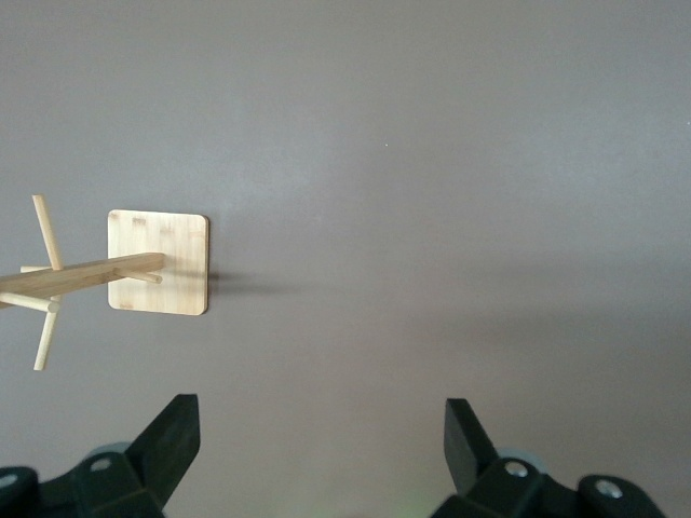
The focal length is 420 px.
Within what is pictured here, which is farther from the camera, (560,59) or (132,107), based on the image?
(132,107)

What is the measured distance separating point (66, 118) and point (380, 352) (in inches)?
24.17

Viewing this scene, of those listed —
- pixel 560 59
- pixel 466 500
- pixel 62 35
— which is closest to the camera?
pixel 466 500

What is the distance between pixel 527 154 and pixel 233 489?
0.711 meters

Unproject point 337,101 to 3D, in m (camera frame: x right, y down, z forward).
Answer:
(-0.017, -0.241, 0.622)

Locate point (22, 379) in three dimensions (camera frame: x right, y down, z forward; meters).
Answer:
(-0.552, 0.195, 0.700)

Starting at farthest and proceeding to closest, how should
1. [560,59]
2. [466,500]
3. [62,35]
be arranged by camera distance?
[62,35]
[560,59]
[466,500]

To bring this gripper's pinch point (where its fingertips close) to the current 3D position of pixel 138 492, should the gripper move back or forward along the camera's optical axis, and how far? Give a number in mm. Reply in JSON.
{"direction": "back", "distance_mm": 72}

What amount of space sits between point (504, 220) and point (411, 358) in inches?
10.00

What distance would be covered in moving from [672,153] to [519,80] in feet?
0.804

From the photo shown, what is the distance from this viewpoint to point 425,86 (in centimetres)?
61.2

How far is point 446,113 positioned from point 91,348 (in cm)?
67.8

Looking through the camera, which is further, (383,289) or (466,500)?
(383,289)

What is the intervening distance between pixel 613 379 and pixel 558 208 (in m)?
0.278

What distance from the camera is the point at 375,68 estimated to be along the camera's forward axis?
614 mm

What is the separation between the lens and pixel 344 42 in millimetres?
613

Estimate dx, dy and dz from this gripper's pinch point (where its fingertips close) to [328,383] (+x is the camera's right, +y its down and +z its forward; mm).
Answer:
(-22, 129, 503)

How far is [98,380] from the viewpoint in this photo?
692 millimetres

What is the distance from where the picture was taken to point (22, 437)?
71.1 centimetres

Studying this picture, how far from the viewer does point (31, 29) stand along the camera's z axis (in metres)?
0.639

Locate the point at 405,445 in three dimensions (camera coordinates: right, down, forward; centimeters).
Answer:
(9.1, 29.2, 67.0)

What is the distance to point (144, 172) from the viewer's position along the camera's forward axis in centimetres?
65.1

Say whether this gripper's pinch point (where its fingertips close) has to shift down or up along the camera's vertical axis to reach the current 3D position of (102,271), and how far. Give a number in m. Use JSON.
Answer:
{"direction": "up", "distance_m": 0.053}

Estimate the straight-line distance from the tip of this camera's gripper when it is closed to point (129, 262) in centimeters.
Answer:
49.3

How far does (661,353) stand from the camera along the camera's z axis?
2.070 ft

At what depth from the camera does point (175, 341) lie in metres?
0.676

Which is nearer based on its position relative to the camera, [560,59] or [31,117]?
[560,59]
